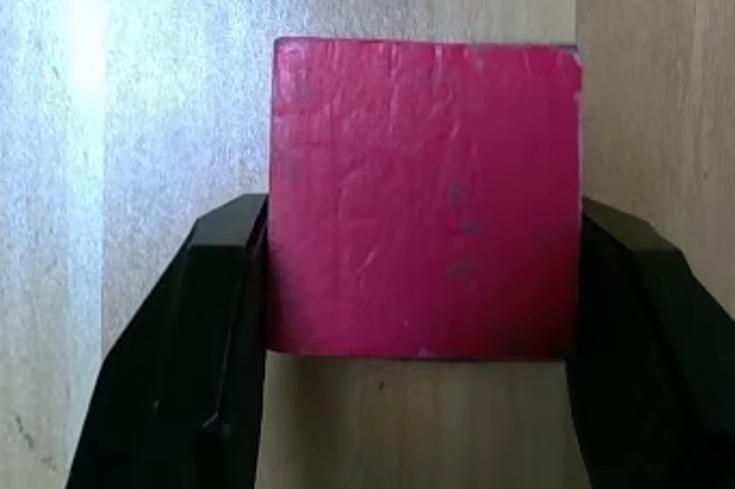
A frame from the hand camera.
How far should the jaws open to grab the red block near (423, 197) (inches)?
1.6
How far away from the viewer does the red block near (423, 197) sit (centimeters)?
11.3
